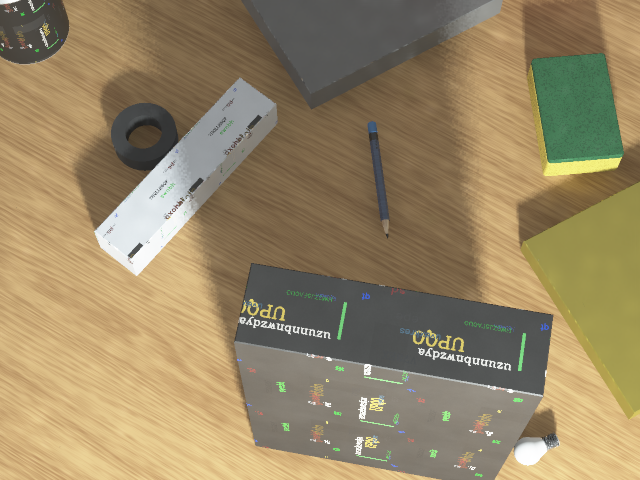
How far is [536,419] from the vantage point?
107.6cm

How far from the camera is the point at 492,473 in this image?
3.297 ft

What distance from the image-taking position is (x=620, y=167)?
1160mm

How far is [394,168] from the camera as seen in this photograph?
1.160 m

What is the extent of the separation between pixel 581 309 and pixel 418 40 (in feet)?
0.919

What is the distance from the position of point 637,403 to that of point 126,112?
497mm

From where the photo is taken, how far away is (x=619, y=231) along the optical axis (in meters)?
1.114

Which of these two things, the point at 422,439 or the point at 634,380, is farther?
the point at 634,380

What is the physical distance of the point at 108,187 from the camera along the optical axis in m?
1.154

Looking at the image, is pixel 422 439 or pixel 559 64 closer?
pixel 422 439

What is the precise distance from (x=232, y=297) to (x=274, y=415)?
7.00 inches

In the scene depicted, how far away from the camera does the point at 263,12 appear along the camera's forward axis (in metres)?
1.183

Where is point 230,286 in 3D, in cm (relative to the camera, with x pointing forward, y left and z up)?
(111.9, 7.5, -3.9)

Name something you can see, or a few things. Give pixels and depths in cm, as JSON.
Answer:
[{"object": "box", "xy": [387, 373], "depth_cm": 81.1}, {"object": "pencil", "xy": [379, 176], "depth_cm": 114.9}]

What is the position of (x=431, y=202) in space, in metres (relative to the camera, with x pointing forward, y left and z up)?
(1.148, -0.096, 0.032)

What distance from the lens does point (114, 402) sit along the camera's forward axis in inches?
42.61

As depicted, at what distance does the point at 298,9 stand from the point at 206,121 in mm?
139

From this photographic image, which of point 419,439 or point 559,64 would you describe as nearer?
point 419,439
